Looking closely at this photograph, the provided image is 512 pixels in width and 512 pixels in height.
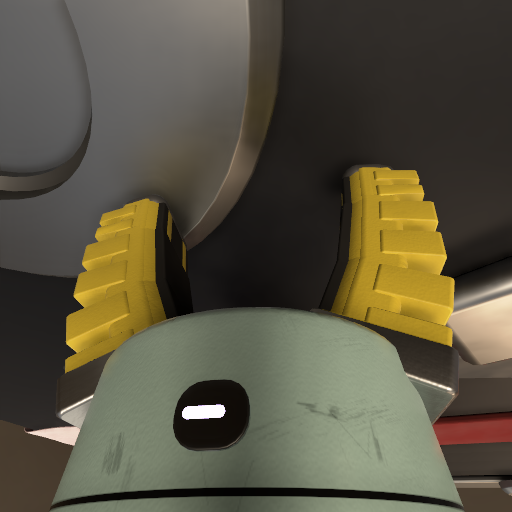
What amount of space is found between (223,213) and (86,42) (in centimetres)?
7.3

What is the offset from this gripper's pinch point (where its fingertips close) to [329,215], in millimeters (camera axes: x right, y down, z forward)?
(35, -7, 23)

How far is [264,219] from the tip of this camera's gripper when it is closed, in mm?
28

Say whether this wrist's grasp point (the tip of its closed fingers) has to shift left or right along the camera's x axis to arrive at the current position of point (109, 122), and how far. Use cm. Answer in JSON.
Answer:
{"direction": "left", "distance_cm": 5.1}

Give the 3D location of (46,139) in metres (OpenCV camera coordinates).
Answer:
(-0.089, -0.049, 0.124)

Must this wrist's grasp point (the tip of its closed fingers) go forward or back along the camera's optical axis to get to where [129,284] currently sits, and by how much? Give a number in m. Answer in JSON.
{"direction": "back", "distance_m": 0.037}

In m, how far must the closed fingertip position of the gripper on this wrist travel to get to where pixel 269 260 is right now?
0.05

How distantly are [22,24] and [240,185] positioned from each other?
0.09 m

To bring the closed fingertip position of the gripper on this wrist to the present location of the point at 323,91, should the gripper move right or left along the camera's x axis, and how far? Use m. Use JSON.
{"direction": "right", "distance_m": 0.024}

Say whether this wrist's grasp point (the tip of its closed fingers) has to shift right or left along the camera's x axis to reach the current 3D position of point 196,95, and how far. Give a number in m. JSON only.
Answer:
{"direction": "left", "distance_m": 0.019}

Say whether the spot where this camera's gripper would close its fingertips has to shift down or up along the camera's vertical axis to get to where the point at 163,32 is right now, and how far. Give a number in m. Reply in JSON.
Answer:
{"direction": "up", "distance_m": 0.051}

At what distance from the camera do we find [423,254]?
0.234 ft

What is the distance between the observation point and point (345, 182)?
10.4 centimetres

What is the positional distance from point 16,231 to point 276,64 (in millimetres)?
141

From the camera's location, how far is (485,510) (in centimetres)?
121.2

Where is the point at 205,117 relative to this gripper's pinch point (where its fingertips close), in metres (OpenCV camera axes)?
(-0.017, -0.035, -0.020)

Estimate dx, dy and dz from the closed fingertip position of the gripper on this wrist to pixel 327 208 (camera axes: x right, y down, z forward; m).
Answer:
(0.033, -0.010, 0.020)

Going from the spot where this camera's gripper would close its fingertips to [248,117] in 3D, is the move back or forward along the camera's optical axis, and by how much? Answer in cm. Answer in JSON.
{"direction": "back", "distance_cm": 1.9}

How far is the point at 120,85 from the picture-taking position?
93 mm

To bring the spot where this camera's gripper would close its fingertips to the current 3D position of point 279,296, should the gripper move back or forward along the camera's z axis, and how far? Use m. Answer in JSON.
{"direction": "forward", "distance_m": 0.069}
